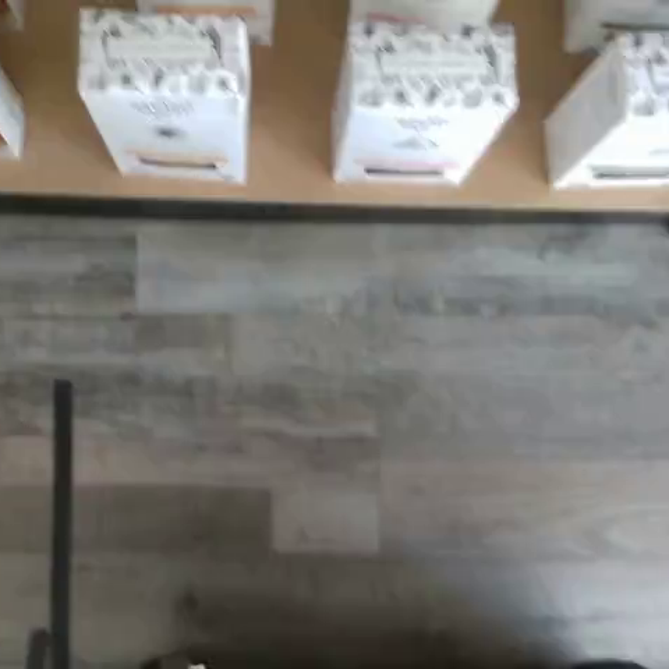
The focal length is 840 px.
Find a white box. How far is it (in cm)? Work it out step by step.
Position in the image: (165, 80)
Edge pixels: (80, 91), (248, 100)
Size in pixels = √((248 - 80)² + (100 - 91)²) = 168 px
Physical size ≈ 12.4 cm
Distance from the camera = focal length × physical size / size in pixels = 840 × 12.4 / 168 = 62.0 cm
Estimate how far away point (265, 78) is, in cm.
81.2
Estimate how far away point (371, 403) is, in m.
0.839
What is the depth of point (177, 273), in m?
0.861
